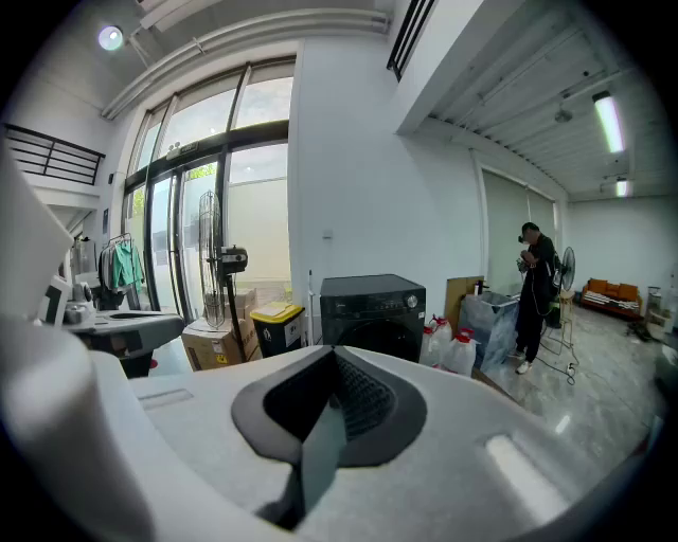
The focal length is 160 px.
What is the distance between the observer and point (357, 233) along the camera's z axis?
1498mm

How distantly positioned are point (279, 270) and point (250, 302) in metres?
0.487

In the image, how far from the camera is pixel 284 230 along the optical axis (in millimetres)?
1732

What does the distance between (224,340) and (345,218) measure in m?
1.451

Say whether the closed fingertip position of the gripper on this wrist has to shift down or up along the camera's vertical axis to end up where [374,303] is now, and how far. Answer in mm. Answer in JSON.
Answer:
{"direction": "down", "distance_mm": 130}

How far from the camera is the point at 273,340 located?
4.176 feet

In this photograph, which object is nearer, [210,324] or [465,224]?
[210,324]

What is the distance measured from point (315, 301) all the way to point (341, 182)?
1184 mm

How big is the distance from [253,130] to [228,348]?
7.768 feet

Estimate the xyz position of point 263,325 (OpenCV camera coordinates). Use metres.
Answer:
(-0.619, 0.500, 1.268)

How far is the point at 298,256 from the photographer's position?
4.887ft

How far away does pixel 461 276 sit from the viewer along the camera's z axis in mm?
1616

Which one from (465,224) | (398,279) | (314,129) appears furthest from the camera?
(465,224)

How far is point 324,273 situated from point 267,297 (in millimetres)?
840

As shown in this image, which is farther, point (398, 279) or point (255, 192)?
point (255, 192)

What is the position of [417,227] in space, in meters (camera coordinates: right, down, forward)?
(0.856, -0.421, 1.515)

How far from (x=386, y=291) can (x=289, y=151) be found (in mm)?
1574

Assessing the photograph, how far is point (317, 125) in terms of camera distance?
1.334 metres

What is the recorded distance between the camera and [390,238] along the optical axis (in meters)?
1.517

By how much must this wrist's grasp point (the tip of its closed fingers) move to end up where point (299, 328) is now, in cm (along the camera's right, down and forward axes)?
(-33.2, 52.6, 133.1)

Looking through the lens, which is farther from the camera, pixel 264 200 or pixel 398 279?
pixel 264 200

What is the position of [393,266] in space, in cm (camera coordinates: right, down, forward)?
(58.9, -1.5, 155.2)

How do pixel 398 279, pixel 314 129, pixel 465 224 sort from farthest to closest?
1. pixel 465 224
2. pixel 314 129
3. pixel 398 279

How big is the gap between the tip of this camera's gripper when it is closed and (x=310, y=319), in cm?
103.3

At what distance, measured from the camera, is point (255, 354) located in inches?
56.66

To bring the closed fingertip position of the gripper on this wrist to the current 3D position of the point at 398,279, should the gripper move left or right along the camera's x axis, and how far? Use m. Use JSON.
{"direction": "right", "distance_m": 0.457}

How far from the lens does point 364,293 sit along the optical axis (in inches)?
31.37
